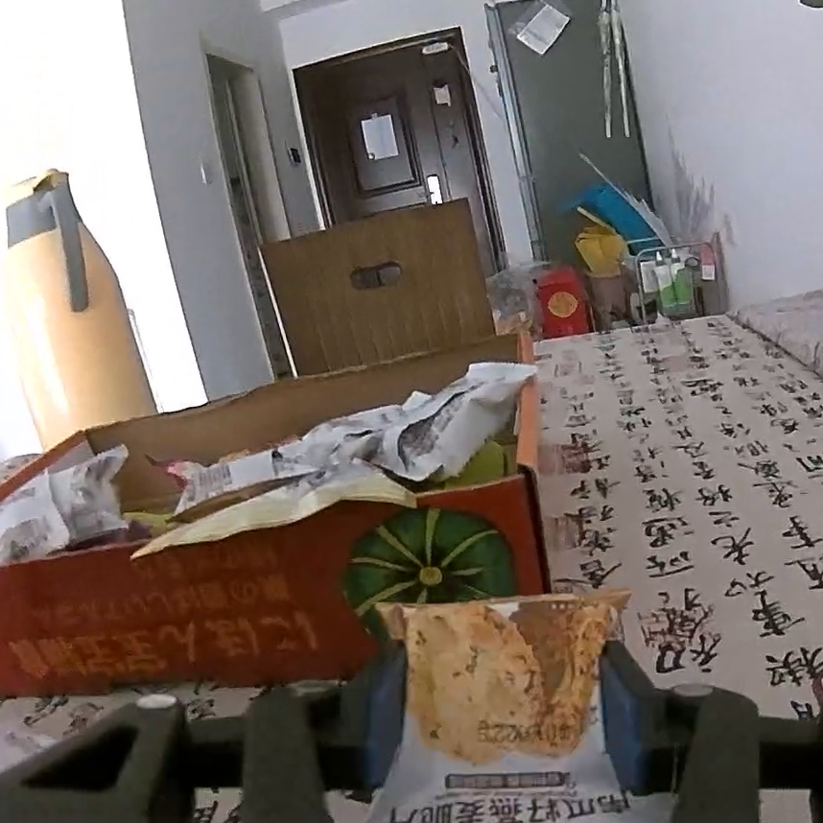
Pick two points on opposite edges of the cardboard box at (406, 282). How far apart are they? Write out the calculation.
Real size ≈ 37.7 cm
Opposite edges: (278, 310), (481, 267)
Size in pixels = √((481 - 278)² + (310 - 267)²) = 208 px
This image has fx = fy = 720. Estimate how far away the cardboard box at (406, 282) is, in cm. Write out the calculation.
Distance = focal length × real size / size in pixels = 720 × 37.7 / 208 = 130.5 cm
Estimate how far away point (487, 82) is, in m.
4.187
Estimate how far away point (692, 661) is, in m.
0.229
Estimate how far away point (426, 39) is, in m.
4.076
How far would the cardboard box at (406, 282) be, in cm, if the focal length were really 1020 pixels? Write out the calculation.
Distance = focal length × real size / size in pixels = 1020 × 37.7 / 208 = 184.9 cm
